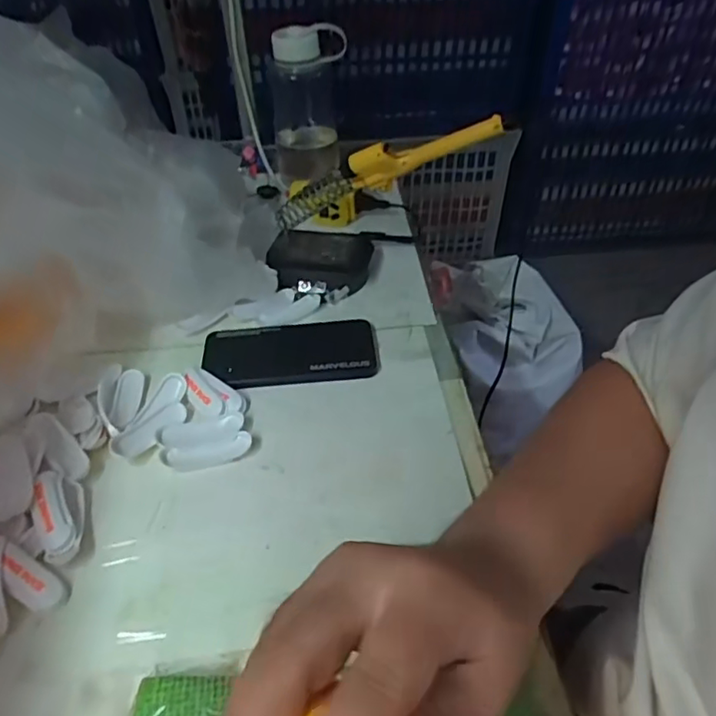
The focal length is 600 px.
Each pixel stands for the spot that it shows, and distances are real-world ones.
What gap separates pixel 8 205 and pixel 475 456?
1.286ft

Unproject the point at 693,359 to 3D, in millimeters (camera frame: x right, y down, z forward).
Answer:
(171, 1, 304)

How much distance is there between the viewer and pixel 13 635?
37.3 centimetres

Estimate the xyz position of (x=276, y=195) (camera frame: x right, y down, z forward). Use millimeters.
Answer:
(-106, -210, 769)

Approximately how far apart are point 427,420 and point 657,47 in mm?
1408

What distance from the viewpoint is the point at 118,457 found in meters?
0.463

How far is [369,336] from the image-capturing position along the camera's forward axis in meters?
0.572

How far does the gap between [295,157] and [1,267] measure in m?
0.412

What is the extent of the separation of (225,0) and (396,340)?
47.4 cm

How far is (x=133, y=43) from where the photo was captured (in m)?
1.761

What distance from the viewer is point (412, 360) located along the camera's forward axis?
0.553 meters

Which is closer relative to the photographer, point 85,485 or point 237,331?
point 85,485

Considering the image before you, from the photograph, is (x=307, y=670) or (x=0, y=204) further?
(x=0, y=204)

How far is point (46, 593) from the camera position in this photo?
390mm

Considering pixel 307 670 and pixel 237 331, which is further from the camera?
pixel 237 331

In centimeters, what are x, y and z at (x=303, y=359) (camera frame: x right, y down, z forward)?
(-4.9, 0.2, 54.1)

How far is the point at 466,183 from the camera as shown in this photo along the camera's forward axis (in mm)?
1512

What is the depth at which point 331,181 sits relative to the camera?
1.894ft

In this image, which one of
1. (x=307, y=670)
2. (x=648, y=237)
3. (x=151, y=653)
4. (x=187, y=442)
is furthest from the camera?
(x=648, y=237)

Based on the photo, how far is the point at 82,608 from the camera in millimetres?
390

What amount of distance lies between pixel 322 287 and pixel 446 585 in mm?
434

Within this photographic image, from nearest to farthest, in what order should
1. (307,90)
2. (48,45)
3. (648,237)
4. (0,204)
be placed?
(0,204) < (48,45) < (307,90) < (648,237)

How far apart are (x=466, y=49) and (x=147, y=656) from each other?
121.8cm
